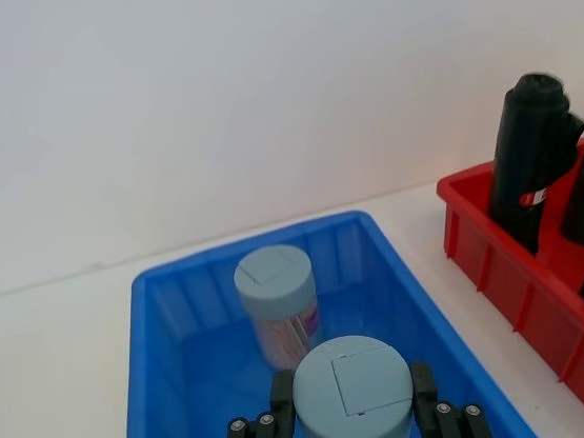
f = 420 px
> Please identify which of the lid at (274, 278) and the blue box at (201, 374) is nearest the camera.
The lid
